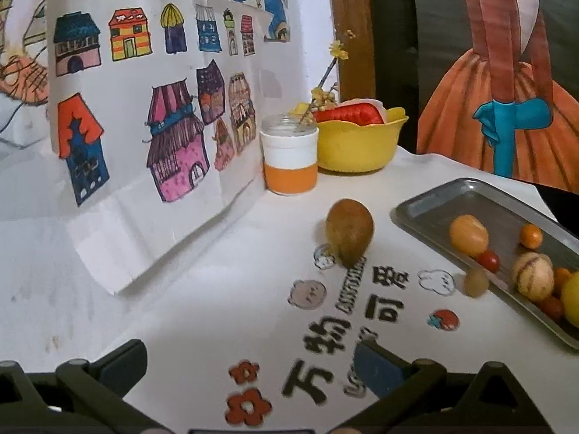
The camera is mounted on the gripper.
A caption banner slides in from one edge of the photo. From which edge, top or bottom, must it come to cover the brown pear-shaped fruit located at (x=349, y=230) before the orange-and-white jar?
bottom
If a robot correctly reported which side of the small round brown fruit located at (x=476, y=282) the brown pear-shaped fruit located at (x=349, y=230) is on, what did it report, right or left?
left
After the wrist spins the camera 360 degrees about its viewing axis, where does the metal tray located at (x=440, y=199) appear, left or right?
right
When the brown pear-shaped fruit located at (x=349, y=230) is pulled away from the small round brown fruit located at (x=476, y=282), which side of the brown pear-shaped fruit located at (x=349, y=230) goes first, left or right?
left
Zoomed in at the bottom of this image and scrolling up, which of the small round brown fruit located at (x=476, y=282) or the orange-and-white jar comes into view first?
the small round brown fruit
